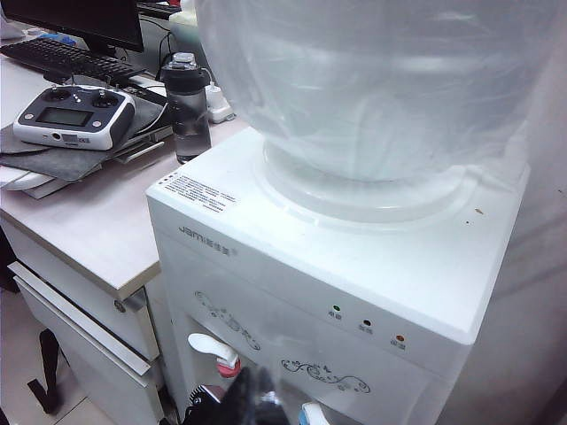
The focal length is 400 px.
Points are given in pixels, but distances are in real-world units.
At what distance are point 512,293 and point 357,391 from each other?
1.099ft

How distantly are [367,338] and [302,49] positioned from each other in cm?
20.3

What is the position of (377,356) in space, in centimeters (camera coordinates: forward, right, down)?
(29.8, 6.6, 10.7)

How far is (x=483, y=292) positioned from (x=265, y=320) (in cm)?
17.7

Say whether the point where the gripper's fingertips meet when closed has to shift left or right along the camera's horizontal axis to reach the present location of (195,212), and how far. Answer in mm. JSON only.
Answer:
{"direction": "left", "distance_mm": 71}

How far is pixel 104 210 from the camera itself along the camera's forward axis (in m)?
0.679

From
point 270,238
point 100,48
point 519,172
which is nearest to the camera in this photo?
point 270,238

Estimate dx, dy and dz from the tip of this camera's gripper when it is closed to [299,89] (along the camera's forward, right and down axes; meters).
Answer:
(0.156, 0.016, -0.113)

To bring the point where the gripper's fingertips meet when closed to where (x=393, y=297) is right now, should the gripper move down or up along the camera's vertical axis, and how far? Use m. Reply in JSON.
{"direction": "down", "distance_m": 0.022}

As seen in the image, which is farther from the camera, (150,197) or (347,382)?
(150,197)

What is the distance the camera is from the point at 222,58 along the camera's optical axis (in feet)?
0.995

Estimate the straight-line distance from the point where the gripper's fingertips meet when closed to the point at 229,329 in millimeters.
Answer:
317

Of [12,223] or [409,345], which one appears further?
[12,223]

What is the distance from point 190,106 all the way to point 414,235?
1.777 ft

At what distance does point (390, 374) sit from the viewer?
0.301 metres

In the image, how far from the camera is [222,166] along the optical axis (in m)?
0.402

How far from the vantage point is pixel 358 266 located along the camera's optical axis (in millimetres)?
297

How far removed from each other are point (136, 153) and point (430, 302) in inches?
25.17

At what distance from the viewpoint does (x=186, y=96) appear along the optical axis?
2.368 ft

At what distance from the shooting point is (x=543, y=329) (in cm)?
55.4

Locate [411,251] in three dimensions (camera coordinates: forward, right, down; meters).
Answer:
(0.311, 0.095, 0.031)

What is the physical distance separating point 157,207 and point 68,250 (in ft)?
1.038

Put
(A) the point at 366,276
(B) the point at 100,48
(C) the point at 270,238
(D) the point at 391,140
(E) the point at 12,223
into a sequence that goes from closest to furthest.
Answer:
(D) the point at 391,140, (A) the point at 366,276, (C) the point at 270,238, (E) the point at 12,223, (B) the point at 100,48

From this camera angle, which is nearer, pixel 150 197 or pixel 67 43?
pixel 150 197

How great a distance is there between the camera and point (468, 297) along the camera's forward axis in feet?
0.905

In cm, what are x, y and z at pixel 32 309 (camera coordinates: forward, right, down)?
(90.0, -57.0, 21.9)

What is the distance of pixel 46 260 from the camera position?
70.4cm
